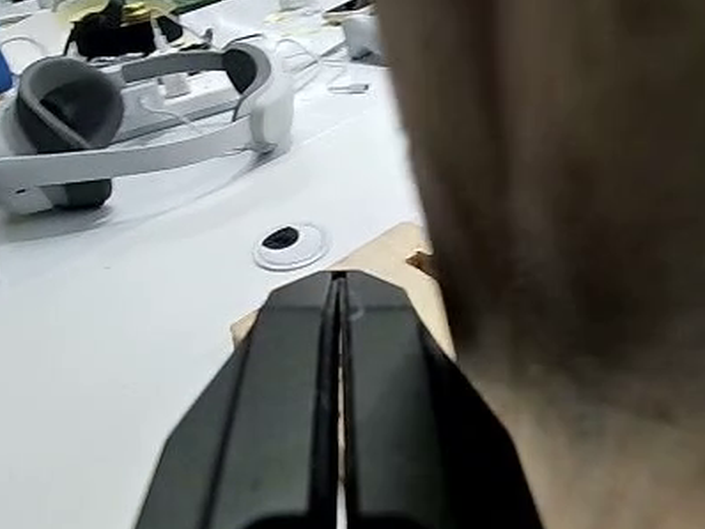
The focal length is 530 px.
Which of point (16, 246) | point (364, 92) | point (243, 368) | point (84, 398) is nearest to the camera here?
point (243, 368)

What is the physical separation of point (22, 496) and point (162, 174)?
33.9 centimetres

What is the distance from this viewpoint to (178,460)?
0.198ft

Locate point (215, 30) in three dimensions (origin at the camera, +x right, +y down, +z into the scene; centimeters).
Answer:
(-26.2, -44.6, 100.3)

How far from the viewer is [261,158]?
0.514m

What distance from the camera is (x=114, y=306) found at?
363mm

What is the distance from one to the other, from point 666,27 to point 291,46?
2.734 feet

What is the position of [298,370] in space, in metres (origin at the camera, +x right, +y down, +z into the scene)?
(-0.007, 0.014, 0.071)

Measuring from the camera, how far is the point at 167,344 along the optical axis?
324 mm

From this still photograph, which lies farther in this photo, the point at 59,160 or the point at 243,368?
the point at 59,160

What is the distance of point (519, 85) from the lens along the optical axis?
6.1 centimetres

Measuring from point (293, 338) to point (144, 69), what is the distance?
600 millimetres

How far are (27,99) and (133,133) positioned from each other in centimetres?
16.4

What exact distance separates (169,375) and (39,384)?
8.3 centimetres

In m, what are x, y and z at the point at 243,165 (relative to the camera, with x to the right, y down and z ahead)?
(-0.104, -0.095, 0.505)

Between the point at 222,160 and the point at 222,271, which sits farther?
the point at 222,160

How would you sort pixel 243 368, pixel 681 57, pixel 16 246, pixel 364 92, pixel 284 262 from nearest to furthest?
pixel 681 57, pixel 243 368, pixel 284 262, pixel 16 246, pixel 364 92

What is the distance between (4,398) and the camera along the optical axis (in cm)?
31.0

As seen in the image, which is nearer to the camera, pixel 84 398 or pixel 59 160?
pixel 84 398

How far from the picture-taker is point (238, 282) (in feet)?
1.187

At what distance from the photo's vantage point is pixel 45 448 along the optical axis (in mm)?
276

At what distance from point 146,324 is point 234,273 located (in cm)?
6.7

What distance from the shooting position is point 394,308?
83 millimetres
